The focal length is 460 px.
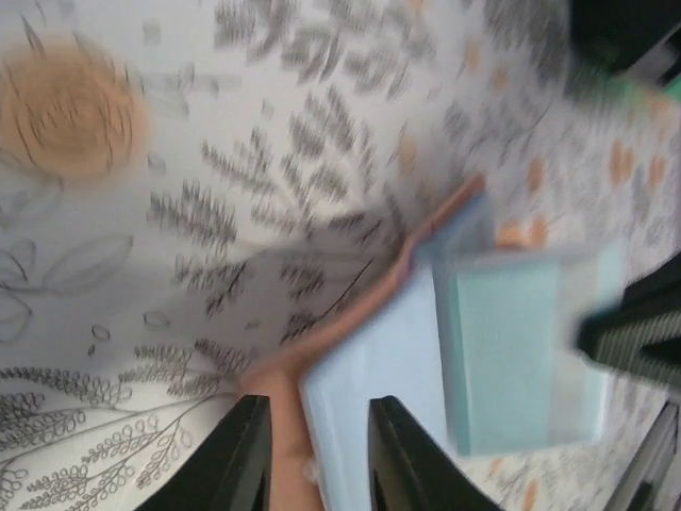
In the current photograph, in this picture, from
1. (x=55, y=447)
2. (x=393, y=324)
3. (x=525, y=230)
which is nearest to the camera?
(x=55, y=447)

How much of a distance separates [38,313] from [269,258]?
0.060 metres

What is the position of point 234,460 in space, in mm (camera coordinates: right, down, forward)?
(-15, 29, 64)

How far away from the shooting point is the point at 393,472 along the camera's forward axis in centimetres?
7.1

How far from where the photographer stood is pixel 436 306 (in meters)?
0.160

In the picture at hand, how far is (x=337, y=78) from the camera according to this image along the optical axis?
0.487ft

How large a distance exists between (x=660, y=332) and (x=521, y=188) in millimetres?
122

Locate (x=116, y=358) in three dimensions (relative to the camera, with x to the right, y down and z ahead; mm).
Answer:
(-51, 23, 102)

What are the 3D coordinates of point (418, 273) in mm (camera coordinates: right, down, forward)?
(25, 6, 154)

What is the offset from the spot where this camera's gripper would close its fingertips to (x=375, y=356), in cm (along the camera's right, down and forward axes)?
(1.3, -0.6, 3.5)

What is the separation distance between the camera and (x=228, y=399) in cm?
12.5

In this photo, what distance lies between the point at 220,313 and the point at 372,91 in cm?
9.4

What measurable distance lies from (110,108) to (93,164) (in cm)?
1.3

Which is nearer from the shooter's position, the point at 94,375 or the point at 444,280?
the point at 94,375

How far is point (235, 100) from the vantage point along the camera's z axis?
0.395 feet

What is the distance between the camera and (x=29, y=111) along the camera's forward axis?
8.6 cm

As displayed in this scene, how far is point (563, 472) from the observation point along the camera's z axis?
34.7 centimetres

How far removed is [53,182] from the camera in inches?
3.54

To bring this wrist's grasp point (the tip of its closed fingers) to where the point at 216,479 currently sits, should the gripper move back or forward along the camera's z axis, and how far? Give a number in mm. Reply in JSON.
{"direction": "back", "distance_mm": 36}

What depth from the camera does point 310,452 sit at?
0.399ft

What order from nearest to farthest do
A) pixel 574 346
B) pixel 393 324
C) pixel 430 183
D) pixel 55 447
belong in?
pixel 55 447
pixel 393 324
pixel 574 346
pixel 430 183

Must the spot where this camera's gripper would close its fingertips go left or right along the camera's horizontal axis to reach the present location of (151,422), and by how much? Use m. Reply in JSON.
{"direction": "left", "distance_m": 0.042}

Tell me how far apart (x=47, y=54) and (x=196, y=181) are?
0.133 ft

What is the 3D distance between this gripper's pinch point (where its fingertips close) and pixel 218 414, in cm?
4.1

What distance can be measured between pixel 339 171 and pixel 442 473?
0.107 m

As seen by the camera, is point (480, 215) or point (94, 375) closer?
point (94, 375)

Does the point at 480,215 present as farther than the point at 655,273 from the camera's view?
Yes
